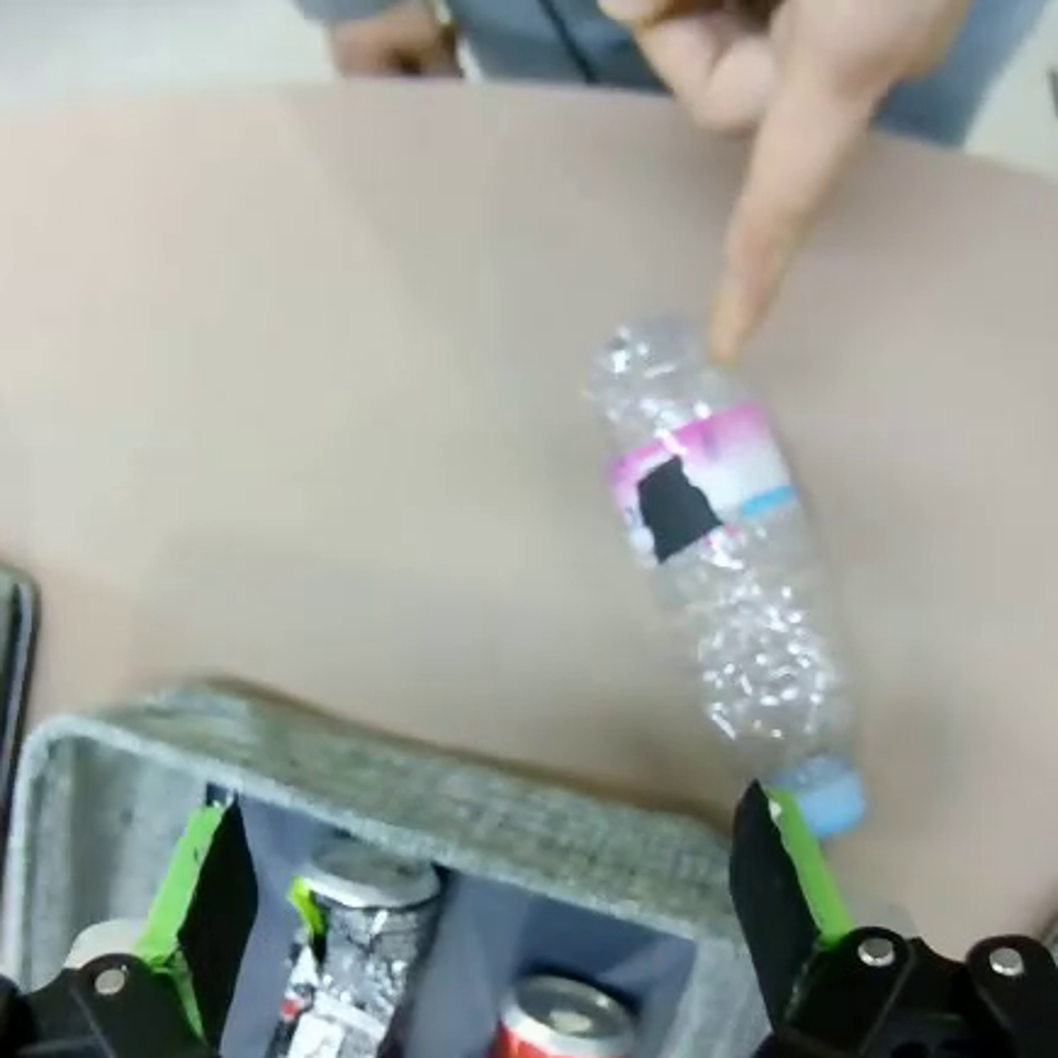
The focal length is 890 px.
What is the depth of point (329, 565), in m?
0.350
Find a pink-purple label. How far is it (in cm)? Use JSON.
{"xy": [733, 458], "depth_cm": 24.4}
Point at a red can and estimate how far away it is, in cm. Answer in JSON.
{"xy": [558, 1042], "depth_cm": 26.5}
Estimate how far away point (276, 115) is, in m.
0.364
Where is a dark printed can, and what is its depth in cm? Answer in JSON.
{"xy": [349, 966], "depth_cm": 30.1}
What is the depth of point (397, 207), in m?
0.342
